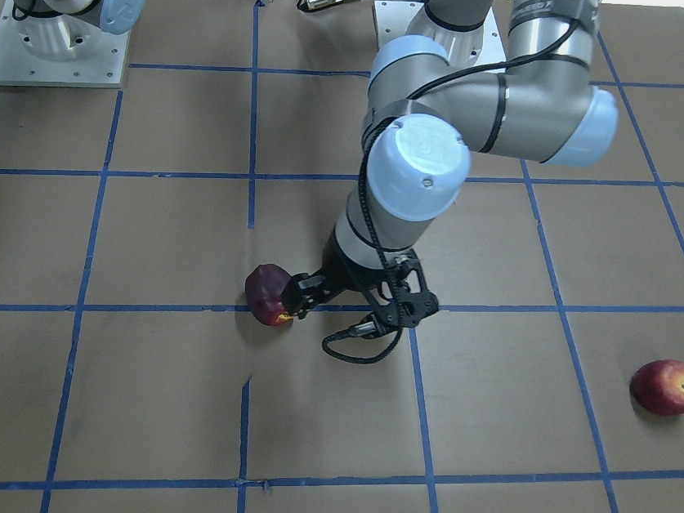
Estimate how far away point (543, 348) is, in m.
0.840
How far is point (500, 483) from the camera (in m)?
0.748
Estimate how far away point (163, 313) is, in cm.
83.9
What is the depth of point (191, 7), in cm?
116.5
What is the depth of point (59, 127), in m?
1.002
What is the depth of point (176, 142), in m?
1.000
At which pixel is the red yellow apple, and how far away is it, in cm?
(659, 385), 76.6 cm
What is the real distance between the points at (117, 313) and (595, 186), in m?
0.823
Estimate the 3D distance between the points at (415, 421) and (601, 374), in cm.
29.1
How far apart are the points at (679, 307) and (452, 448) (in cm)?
44.0
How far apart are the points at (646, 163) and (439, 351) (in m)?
0.553
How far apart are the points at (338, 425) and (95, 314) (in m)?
0.385
